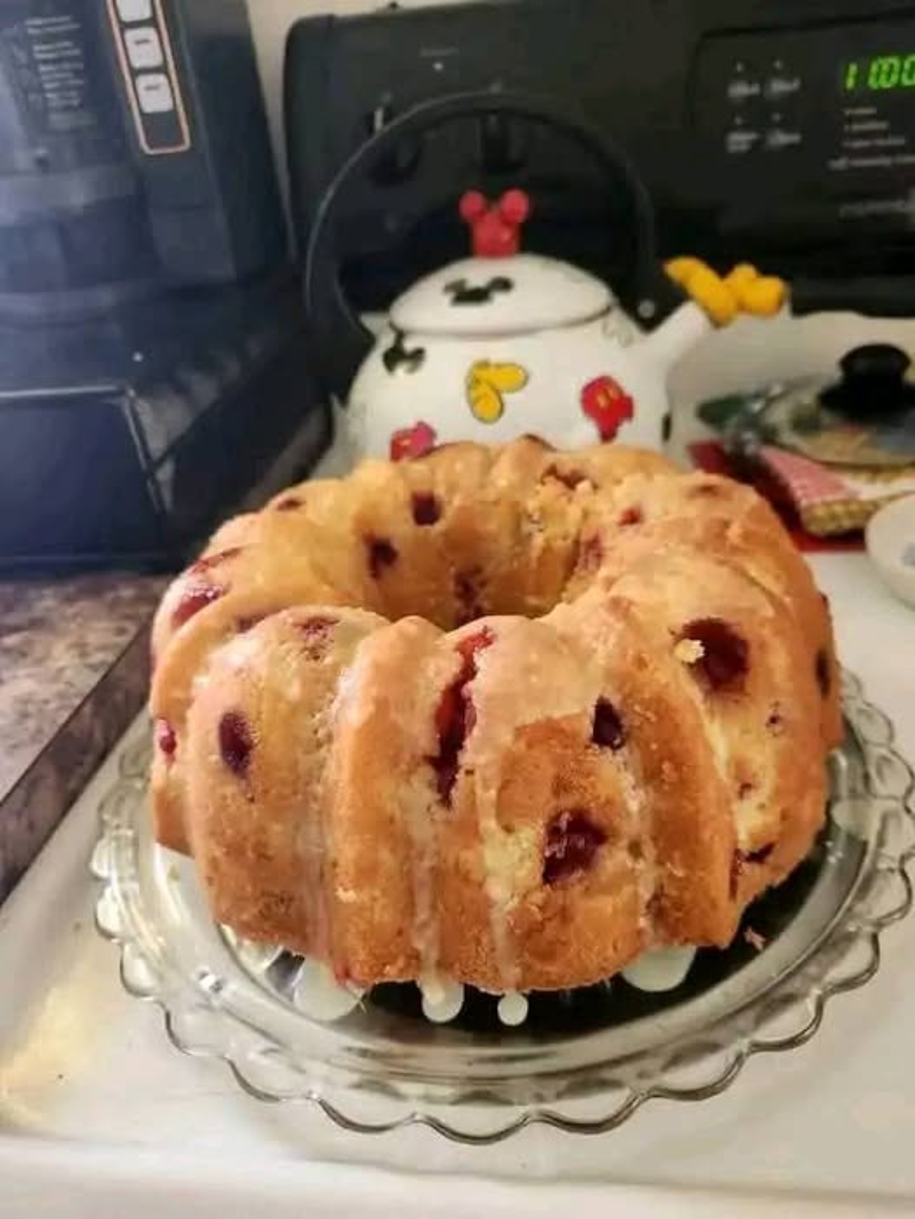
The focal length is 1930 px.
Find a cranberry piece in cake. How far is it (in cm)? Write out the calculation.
Pixel: (458, 713)
Edge pixels: (442, 799), (477, 632)
Size in the image = sqrt((477 - 442)^2 + (799 - 632)^2) = 171 px
True size: about 6.3 cm
Depth = focal length * true size / size in the image = 1930 * 6.3 / 171 = 71.1 cm
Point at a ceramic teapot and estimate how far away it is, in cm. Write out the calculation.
Pixel: (519, 320)
Edge pixels: (310, 324), (780, 306)
Size in the image = sqrt((780 - 310)^2 + (324 - 306)^2) = 470 px
True size: about 23.5 cm
Depth = focal length * true size / size in the image = 1930 * 23.5 / 470 = 96.5 cm
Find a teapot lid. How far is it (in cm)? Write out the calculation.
Pixel: (500, 282)
Edge pixels: (395, 301), (601, 280)
Size in the image = sqrt((601 - 395)^2 + (301 - 280)^2) = 207 px
True size: about 10.4 cm
Depth = focal length * true size / size in the image = 1930 * 10.4 / 207 = 97.0 cm
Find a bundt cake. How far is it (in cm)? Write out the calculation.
Pixel: (496, 715)
Edge pixels: (157, 746), (835, 684)
Size in the image = sqrt((835 - 157)^2 + (746 - 684)^2) = 681 px
True size: about 25.7 cm
Depth = focal length * true size / size in the image = 1930 * 25.7 / 681 = 72.8 cm
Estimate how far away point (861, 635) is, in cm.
90.7
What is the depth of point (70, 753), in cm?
85.3
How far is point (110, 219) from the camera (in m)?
1.081
